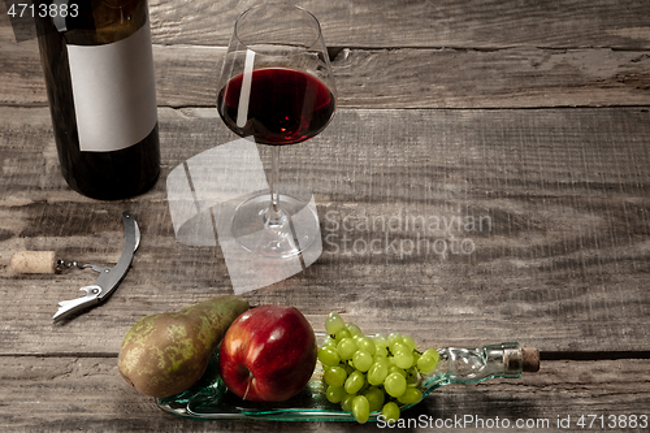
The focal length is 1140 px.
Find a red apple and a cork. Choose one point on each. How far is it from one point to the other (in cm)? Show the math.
Red apple: pixel (268, 354), depth ≈ 87.0 cm
Cork: pixel (34, 262), depth ≈ 101.4 cm
Offset in the image plane ≈ 22.5 cm
Depth offset = 101.4 - 87.0 = 14.4 cm
Total distance = √(offset in the image plane² + depth offset²) = √(22.5² + 14.4²) = 26.7 cm
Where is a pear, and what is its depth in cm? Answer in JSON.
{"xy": [176, 346], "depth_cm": 87.7}
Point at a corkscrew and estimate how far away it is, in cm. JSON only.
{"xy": [104, 272], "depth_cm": 101.8}
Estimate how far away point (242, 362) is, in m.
0.878
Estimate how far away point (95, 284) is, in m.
1.007
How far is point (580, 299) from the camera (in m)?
1.008
